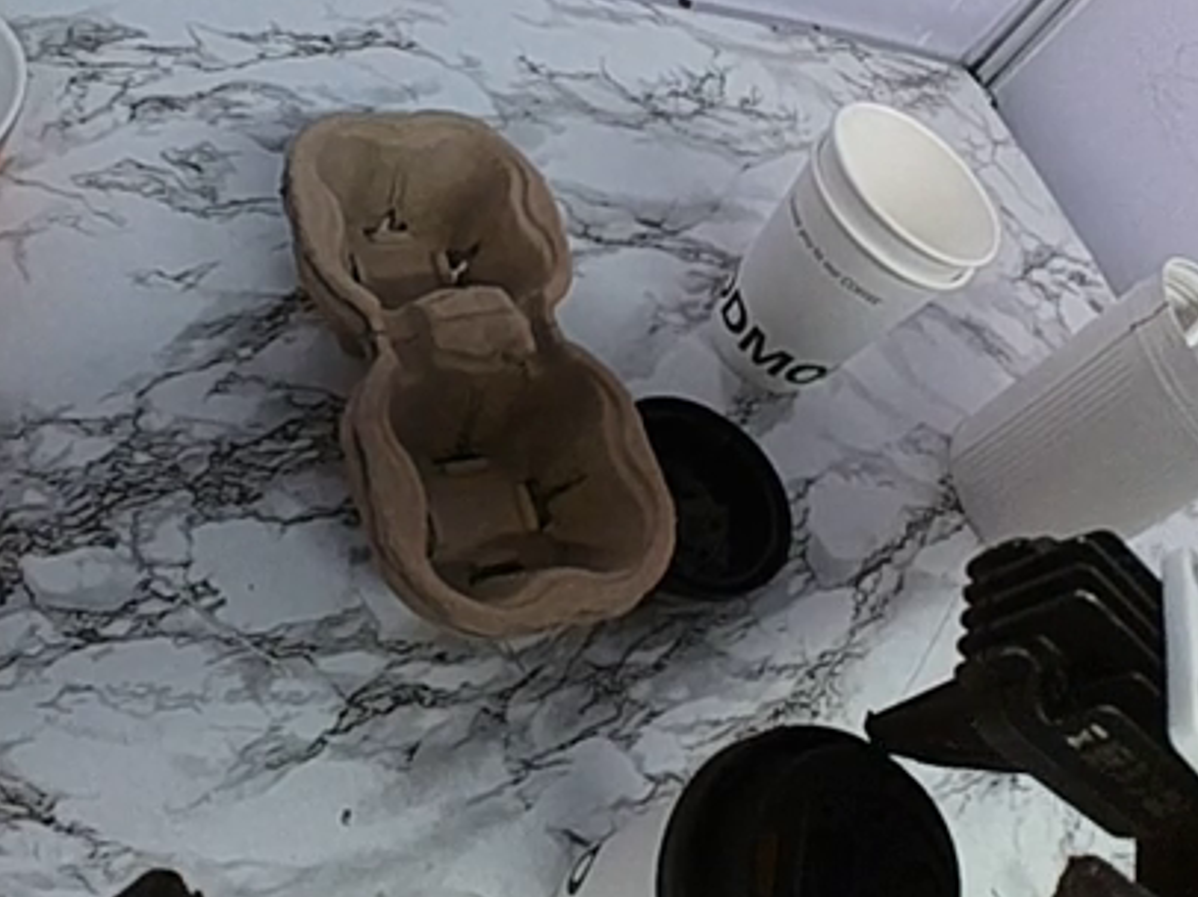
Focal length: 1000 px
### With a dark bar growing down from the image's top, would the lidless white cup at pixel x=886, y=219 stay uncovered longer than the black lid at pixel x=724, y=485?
no

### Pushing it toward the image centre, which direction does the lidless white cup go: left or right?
left

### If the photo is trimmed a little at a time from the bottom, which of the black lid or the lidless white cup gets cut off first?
the black lid

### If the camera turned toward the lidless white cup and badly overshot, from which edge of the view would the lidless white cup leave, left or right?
left

